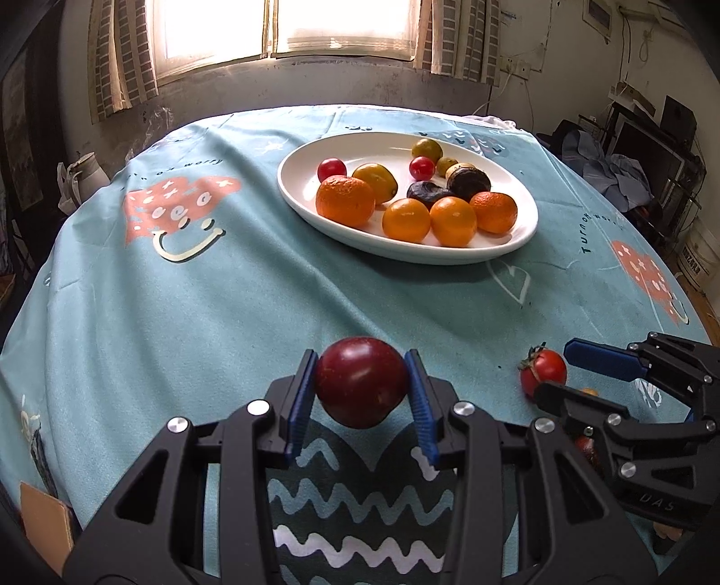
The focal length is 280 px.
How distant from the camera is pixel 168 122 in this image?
0.727 metres

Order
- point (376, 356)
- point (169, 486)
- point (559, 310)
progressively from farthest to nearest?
point (559, 310) > point (376, 356) > point (169, 486)

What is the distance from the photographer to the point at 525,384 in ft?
0.434

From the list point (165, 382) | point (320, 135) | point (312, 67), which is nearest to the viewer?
point (165, 382)

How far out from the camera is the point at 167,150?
36.7cm

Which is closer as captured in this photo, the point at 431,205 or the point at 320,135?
the point at 431,205

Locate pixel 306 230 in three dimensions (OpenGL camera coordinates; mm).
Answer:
(-43, 44, -215)

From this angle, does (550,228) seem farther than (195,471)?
Yes

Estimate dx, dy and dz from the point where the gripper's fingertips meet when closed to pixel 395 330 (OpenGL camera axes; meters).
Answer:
(0.021, 0.008, -0.031)

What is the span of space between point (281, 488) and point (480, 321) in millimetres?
153

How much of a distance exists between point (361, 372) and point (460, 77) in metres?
1.032

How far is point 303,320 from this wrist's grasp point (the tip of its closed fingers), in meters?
0.049

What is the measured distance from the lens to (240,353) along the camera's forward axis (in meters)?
0.145

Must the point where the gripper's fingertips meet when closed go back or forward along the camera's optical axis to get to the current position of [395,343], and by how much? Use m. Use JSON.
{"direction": "forward", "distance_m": 0.023}

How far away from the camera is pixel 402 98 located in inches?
36.17

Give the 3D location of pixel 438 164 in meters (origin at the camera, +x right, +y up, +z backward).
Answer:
(0.092, 0.142, -0.295)

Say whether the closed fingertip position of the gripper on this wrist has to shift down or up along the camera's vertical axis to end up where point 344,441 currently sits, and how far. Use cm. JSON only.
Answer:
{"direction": "down", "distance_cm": 4.1}

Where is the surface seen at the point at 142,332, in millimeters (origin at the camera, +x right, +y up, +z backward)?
(-147, -32, -142)

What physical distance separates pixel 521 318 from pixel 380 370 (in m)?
0.132

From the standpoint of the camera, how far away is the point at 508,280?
0.646 ft

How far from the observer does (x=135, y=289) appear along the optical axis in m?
0.162

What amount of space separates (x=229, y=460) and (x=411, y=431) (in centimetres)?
9.5

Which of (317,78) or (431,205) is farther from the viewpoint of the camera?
(317,78)

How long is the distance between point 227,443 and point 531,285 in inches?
8.85

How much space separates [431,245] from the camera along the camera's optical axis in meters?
0.211

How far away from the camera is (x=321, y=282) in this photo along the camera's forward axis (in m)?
0.176

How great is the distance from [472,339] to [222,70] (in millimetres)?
1170
